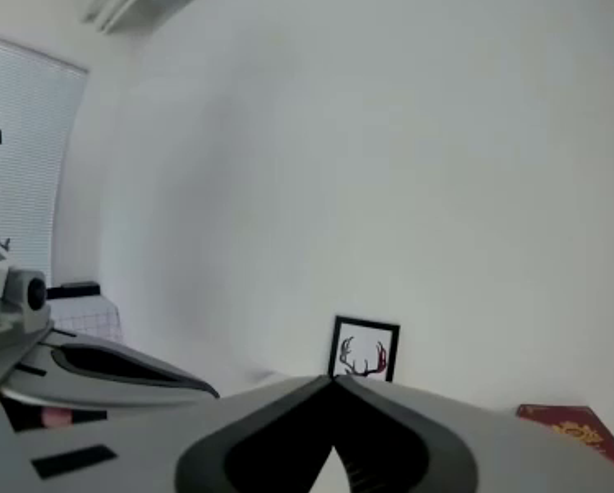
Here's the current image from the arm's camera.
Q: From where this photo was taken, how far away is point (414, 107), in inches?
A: It's about 19.8 inches away.
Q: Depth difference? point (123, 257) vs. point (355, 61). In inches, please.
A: 24.3 inches farther.
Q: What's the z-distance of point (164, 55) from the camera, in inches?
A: The depth is 47.1 inches.
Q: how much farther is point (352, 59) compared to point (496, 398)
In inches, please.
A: About 8.2 inches.
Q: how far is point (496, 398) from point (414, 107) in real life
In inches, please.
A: Just about 26.6 inches.
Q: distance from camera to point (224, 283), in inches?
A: The depth is 30.6 inches.
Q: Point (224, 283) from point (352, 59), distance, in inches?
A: I'd say 29.9 inches.
